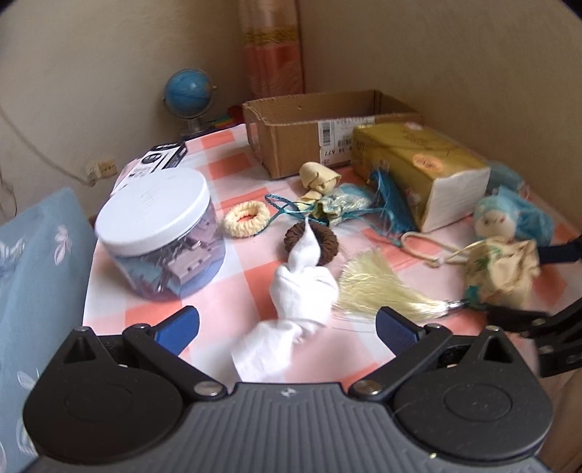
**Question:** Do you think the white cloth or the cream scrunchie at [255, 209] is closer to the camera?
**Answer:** The white cloth, by the look of it.

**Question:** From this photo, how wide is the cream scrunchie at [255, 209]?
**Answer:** It's about 4.4 cm across.

